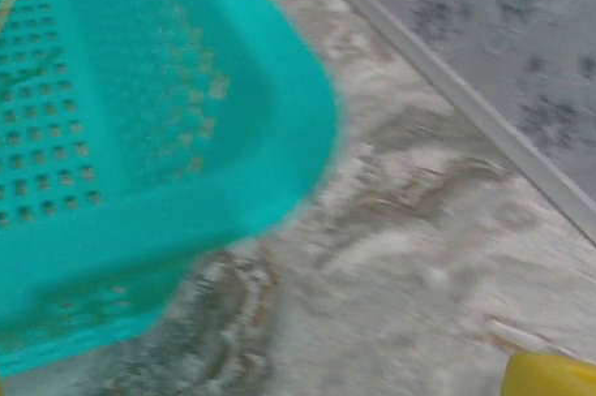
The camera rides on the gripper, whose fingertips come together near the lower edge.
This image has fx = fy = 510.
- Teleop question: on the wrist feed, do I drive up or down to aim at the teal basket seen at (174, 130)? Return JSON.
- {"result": "up"}
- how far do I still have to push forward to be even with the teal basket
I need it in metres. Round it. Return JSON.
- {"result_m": 0.09}
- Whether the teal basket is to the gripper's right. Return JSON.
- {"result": false}
